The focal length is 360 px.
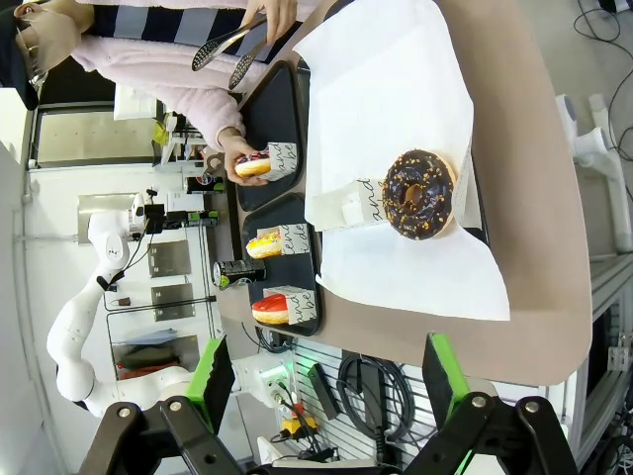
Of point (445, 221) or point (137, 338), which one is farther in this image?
point (137, 338)

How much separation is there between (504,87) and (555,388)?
0.387 metres

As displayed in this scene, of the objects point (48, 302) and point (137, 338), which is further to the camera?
point (137, 338)

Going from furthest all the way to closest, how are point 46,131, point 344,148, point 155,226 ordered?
point 46,131 → point 155,226 → point 344,148

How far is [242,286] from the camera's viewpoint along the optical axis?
37.54 inches

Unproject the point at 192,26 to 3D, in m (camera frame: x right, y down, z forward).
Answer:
(-0.273, -0.477, 0.649)

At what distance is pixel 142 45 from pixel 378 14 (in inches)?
22.46

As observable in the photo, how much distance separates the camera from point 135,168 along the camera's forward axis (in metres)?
3.690

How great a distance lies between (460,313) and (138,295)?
4.136m

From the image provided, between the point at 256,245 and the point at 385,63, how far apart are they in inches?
15.39

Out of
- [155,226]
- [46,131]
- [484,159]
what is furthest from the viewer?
[46,131]

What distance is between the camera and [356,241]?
478 millimetres

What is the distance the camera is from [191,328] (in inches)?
161.36

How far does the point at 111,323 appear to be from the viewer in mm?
3570

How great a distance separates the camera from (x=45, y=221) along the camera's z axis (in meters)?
3.059

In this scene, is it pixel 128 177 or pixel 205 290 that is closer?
pixel 128 177

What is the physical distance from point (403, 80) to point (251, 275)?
0.552 m

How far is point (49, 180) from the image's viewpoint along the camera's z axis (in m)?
3.094

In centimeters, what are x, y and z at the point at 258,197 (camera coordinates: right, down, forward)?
(-13.4, -10.8, 80.8)

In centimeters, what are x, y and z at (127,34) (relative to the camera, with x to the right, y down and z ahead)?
(-43.1, -47.7, 63.3)

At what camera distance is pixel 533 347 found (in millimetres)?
283

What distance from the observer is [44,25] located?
1.585 ft

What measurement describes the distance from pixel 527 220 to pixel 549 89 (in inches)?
4.76
